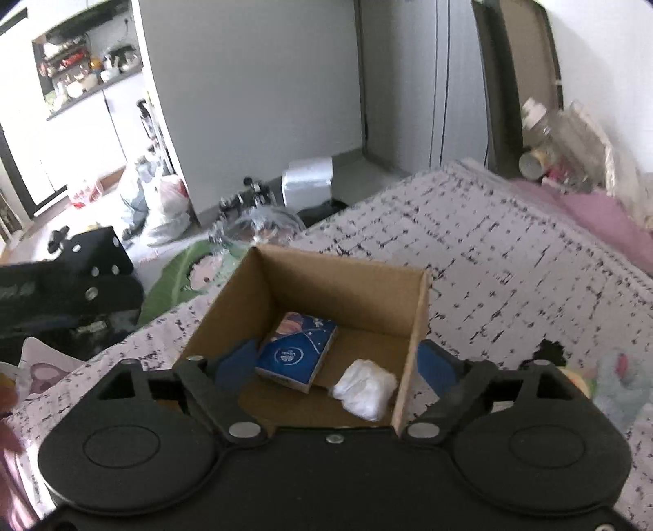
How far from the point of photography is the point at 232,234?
1.037 m

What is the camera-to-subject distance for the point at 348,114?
54.38 inches

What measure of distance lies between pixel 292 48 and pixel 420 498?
138.0 centimetres

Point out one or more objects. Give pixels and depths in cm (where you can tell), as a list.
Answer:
- blue tissue pack [297, 351]: 25.7 cm
- white crumpled soft wad [365, 387]: 23.2 cm
- open cardboard box [338, 281]: 25.4 cm
- pale plush toy [612, 380]

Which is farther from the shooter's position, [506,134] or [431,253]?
[506,134]

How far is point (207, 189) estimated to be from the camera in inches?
46.97

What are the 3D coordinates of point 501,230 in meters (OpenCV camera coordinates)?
(0.232, -0.054, 0.377)

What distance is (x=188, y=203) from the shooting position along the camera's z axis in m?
1.191

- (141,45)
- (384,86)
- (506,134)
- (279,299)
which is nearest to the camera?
(279,299)

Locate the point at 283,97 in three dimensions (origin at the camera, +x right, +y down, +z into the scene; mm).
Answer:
(-220, -733, 1140)

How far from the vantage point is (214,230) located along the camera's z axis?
1.101 meters

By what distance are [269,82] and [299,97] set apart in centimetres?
16.6

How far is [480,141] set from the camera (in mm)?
967

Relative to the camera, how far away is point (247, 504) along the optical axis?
0.036 metres

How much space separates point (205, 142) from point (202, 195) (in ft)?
0.779

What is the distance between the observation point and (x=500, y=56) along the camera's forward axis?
43.8 cm

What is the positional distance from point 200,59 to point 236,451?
4.041 feet

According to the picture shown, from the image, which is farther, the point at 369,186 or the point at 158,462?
the point at 369,186
